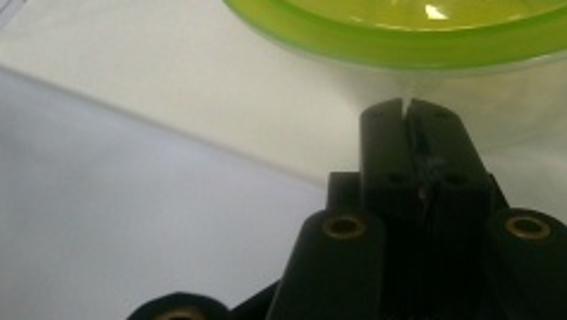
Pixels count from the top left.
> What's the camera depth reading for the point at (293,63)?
16.9 centimeters
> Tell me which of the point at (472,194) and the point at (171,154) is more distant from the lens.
the point at (171,154)
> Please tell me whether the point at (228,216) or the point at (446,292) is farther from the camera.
the point at (228,216)
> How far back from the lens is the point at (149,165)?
18.9 centimeters
